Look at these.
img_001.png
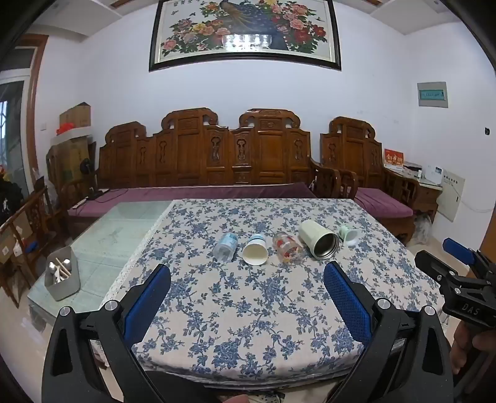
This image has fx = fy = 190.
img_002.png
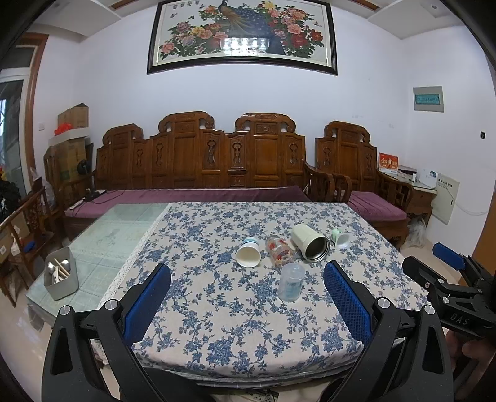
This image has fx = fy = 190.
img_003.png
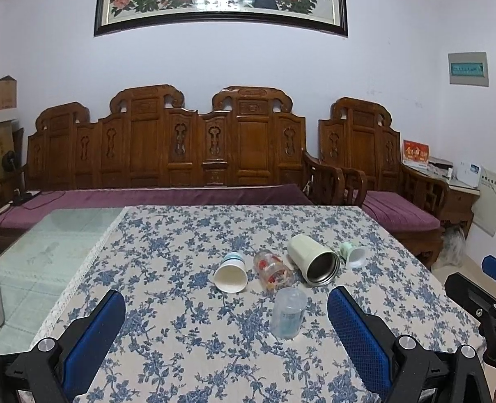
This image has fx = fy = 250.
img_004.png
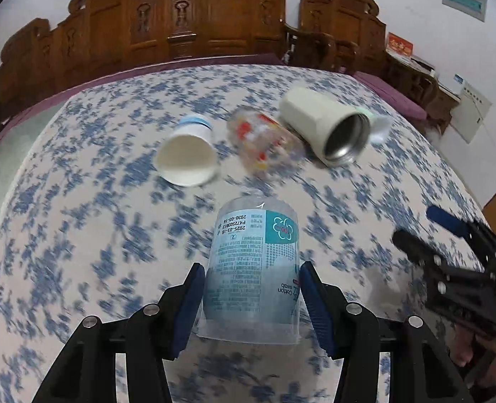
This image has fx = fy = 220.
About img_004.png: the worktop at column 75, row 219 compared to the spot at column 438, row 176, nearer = worktop at column 75, row 219
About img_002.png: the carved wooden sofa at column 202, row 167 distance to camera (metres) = 1.587
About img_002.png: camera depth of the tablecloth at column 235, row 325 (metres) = 0.356
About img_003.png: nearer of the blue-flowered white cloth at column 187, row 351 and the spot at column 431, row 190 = blue-flowered white cloth at column 187, row 351
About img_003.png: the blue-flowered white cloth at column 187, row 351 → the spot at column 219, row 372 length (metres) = 0.069
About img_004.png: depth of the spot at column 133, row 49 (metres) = 0.894
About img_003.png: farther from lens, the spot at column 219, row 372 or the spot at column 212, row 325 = spot at column 212, row 325
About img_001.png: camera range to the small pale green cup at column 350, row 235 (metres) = 0.579
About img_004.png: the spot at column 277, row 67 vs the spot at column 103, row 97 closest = spot at column 103, row 97
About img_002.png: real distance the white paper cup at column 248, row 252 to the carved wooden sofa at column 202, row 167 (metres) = 1.233
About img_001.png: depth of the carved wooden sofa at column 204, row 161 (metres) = 1.566
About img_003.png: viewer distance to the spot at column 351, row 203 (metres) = 1.192
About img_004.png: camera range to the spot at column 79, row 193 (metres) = 0.240
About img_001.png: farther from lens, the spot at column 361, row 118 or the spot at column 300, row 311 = spot at column 361, row 118
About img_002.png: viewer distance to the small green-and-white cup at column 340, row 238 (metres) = 0.605
